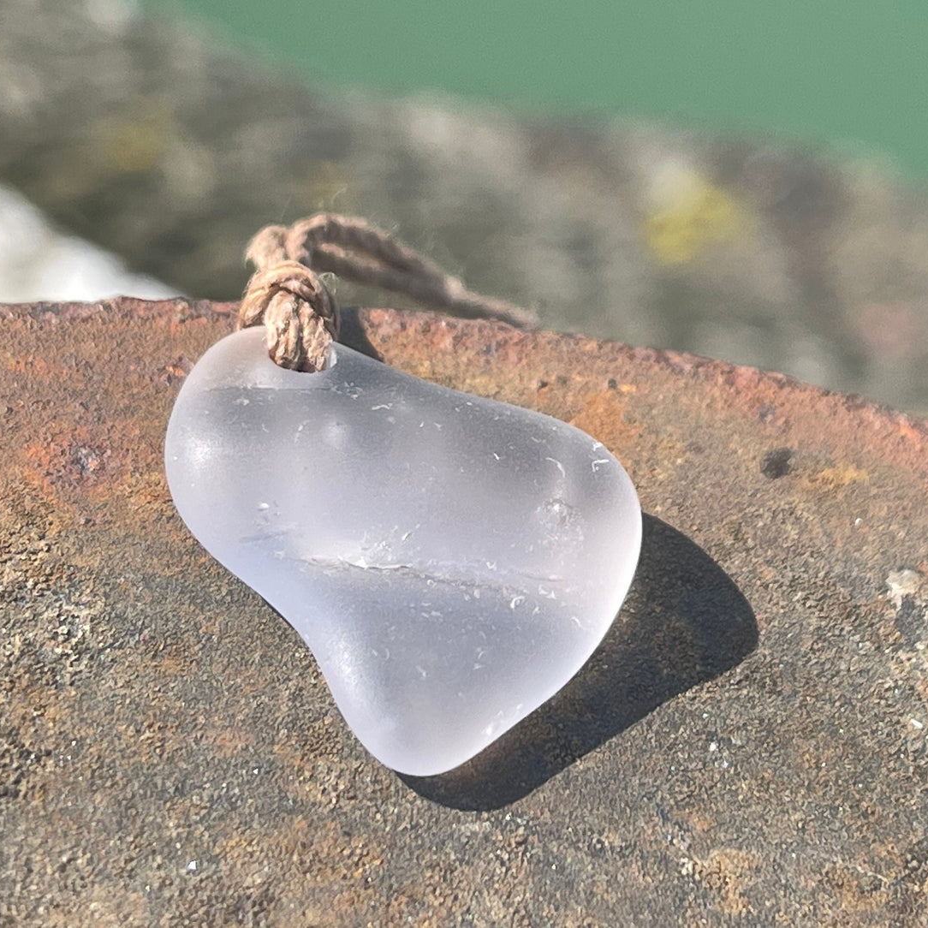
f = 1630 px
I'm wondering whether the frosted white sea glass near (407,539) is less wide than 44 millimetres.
yes
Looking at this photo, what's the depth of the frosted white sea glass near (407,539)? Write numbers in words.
ninety-four millimetres
